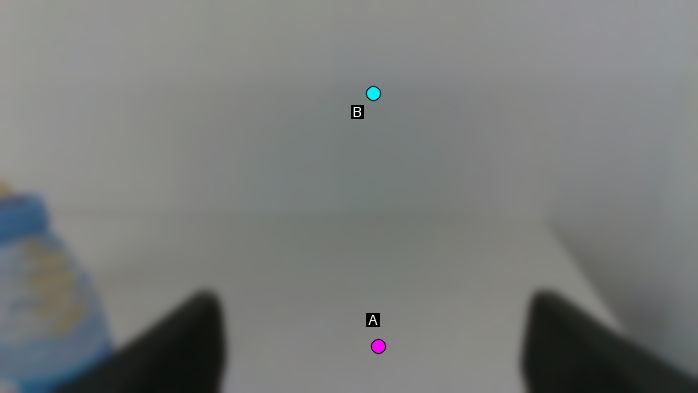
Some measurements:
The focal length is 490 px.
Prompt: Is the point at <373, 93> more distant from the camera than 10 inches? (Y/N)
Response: Y.

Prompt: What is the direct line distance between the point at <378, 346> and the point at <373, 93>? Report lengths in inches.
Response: About 12.5 inches.

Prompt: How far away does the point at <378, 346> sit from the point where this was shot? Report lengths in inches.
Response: About 16.3 inches.

